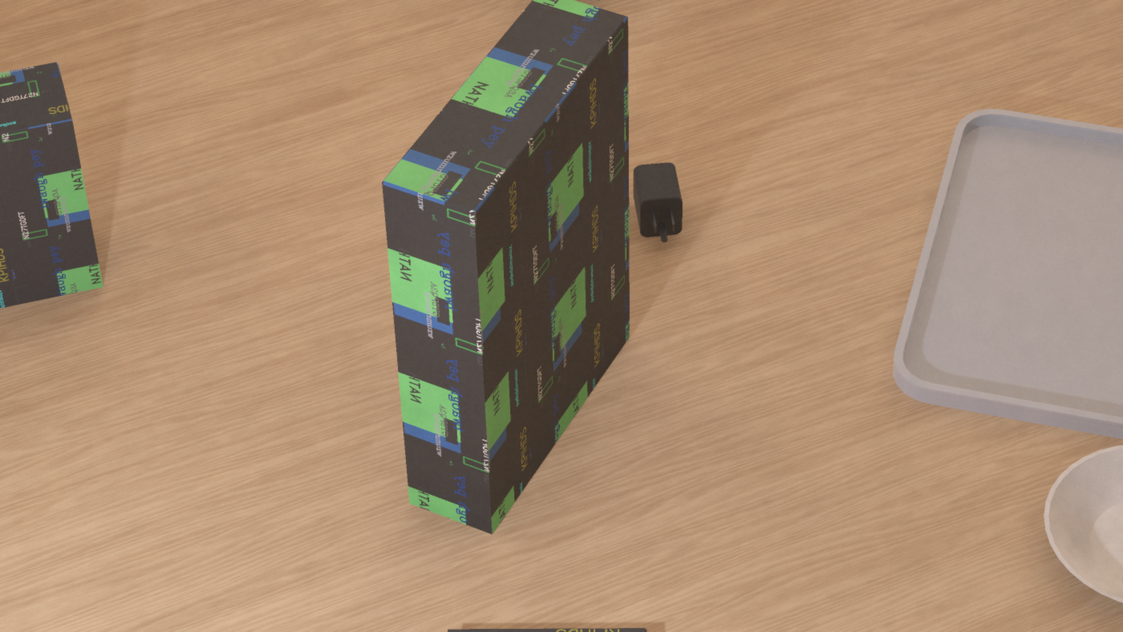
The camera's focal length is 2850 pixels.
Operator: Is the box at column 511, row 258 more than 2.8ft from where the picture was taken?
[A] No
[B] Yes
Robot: B
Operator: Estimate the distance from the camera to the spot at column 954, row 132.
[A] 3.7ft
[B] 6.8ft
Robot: B
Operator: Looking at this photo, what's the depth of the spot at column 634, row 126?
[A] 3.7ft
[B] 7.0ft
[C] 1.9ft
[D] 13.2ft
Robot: B
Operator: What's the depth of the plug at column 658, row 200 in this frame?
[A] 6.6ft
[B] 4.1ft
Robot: A
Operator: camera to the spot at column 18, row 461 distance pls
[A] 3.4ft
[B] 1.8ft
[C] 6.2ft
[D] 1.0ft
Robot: C
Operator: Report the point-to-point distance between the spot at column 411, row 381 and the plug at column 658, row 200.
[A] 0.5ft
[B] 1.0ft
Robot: B
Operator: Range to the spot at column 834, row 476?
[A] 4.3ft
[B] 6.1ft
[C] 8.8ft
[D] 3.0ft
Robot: B
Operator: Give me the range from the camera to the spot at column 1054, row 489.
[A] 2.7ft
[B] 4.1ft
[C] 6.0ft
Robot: C
